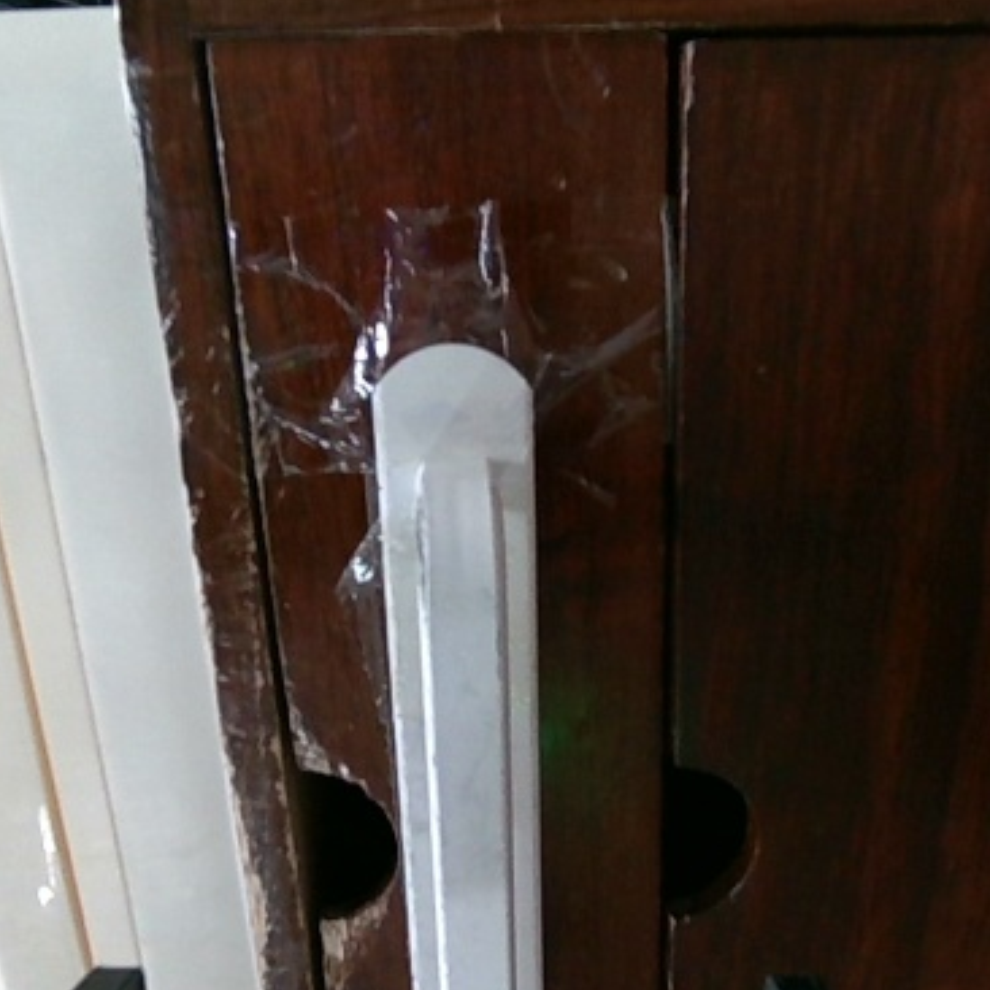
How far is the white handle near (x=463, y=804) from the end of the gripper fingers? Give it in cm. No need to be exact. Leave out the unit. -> 3
